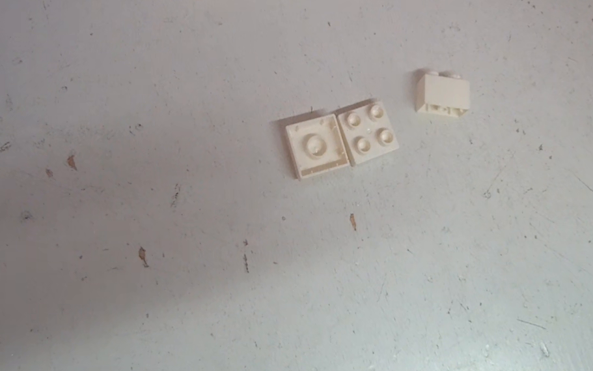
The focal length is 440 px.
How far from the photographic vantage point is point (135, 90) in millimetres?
274

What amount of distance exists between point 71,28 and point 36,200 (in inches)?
3.84

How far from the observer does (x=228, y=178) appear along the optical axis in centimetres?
27.0

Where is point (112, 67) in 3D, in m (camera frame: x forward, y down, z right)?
(0.275, -0.066, -0.107)

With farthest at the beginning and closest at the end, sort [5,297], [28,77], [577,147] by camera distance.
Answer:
[577,147], [28,77], [5,297]

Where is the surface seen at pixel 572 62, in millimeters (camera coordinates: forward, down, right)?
(311, -87, 210)

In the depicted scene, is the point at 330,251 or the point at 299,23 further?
the point at 299,23

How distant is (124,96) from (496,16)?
26.2 centimetres

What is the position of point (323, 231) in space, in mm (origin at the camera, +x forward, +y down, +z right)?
(269, 26, 18)

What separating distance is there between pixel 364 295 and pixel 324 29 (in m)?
0.165

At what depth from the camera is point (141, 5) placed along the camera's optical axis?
0.284m

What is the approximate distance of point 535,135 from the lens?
0.974ft

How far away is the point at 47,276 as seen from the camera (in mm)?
250

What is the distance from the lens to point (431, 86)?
0.278 m

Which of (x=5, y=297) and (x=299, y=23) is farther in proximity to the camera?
(x=299, y=23)

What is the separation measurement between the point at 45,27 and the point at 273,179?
157 millimetres

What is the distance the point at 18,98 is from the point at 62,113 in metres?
0.024

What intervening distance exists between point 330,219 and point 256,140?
0.212ft

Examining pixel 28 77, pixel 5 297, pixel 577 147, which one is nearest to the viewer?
pixel 5 297

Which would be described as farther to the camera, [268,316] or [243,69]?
[243,69]

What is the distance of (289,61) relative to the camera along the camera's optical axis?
0.944 feet

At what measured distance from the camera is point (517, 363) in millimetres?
266

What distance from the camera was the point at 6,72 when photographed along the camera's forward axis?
26.8cm
